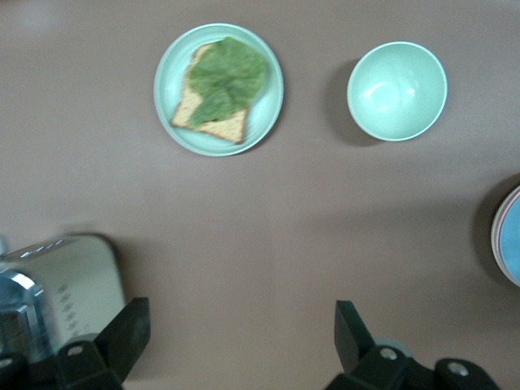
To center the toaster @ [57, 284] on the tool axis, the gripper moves 26 cm left and 7 cm down.
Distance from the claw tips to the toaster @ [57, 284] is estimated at 36 cm.
